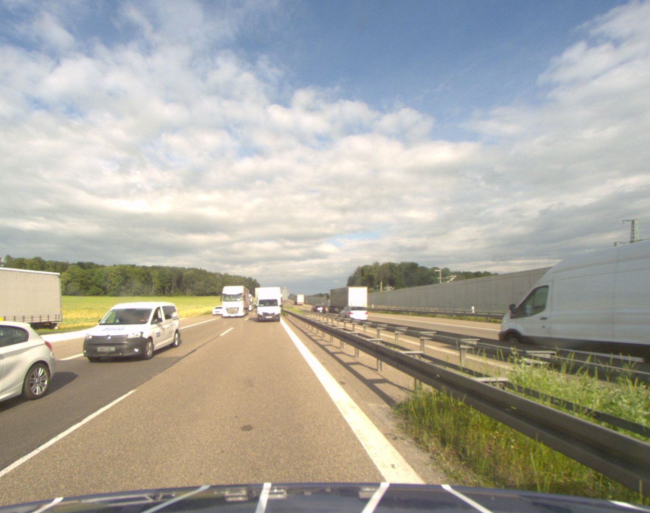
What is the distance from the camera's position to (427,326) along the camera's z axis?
24812 mm

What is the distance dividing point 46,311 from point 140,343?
1573 centimetres

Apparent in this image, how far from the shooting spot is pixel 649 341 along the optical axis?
697 cm

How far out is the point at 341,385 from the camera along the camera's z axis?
682 centimetres

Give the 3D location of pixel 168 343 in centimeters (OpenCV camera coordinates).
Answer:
(-549, 298, 1118)

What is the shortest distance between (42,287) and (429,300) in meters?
49.4

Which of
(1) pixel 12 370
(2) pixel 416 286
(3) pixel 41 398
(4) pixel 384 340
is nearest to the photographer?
(1) pixel 12 370

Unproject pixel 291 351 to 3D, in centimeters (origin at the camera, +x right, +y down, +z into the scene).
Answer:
(-120, 325, 1160)

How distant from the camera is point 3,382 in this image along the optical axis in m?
4.30

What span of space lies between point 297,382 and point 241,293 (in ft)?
116

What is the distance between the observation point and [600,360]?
25.3 feet

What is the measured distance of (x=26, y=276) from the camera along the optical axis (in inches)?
705

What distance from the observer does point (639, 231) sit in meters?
51.6

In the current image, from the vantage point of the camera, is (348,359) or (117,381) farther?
(348,359)

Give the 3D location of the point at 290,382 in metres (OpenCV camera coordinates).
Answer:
(-0.76, 2.66, 7.03)

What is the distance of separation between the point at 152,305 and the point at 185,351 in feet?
7.15

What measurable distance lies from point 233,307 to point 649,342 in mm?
37844

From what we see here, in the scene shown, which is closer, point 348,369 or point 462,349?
point 462,349

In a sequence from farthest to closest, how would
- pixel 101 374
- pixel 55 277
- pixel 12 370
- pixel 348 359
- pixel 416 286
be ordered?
1. pixel 416 286
2. pixel 55 277
3. pixel 348 359
4. pixel 101 374
5. pixel 12 370

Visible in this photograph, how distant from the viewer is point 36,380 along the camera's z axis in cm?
502

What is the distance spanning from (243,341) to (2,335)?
10.5m

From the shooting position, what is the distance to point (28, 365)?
4859 mm

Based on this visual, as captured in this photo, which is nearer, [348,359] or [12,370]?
[12,370]
